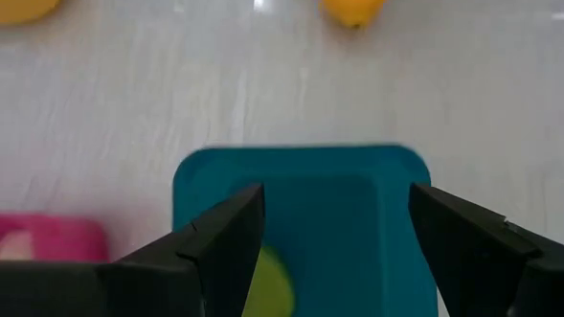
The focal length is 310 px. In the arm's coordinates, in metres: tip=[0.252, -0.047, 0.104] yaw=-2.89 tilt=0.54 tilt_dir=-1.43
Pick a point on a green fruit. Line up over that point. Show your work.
Green fruit: pixel (270, 283)
Where the gripper would land: (314, 204)
Error right in the image ≈ -0.026 m
Error up in the image ≈ -0.042 m
Image right, in the arm's axes = (cos(yaw), sin(yaw)) = (cos(-2.89), sin(-2.89)) = (-0.969, -0.249)
Image up, in the arm's axes = (-sin(yaw), cos(yaw)) = (0.249, -0.969)
Move = error right × image right + error up × image up = -0.026 × (-0.969, -0.249) + (-0.042) × (0.249, -0.969) = (0.015, 0.047) m
New position = tip + move = (0.252, -0.047) + (0.015, 0.047) = (0.267, 0.000) m
Distance to move = √(0.015² + 0.047²) = 0.049 m
Lined up to begin with (within 0.02 m)? 0.049 ≥ 0.02, so no
